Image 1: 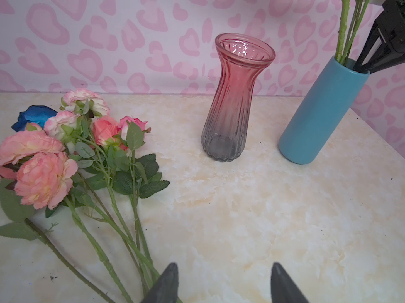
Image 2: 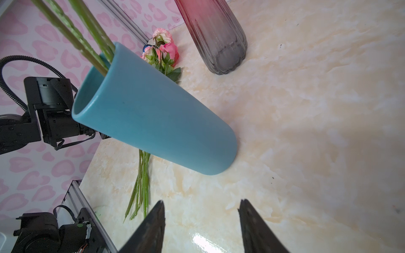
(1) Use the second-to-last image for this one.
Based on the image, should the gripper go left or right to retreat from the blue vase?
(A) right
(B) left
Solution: B
